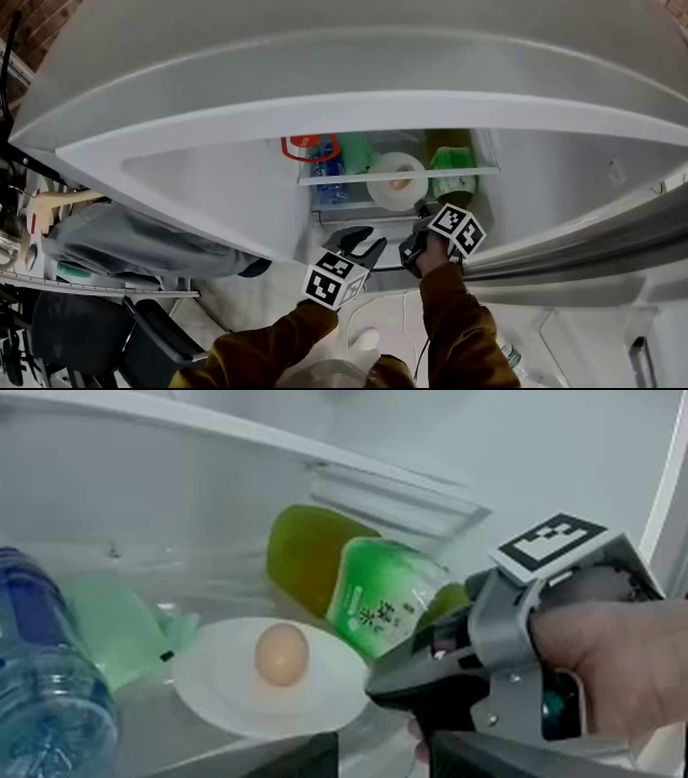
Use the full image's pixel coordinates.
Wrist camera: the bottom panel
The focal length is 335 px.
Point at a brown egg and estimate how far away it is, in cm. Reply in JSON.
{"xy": [277, 654], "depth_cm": 23.5}
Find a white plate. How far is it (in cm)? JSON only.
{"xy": [221, 692], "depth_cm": 20.4}
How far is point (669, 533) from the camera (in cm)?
24.7
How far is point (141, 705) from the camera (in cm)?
17.7
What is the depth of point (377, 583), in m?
0.295
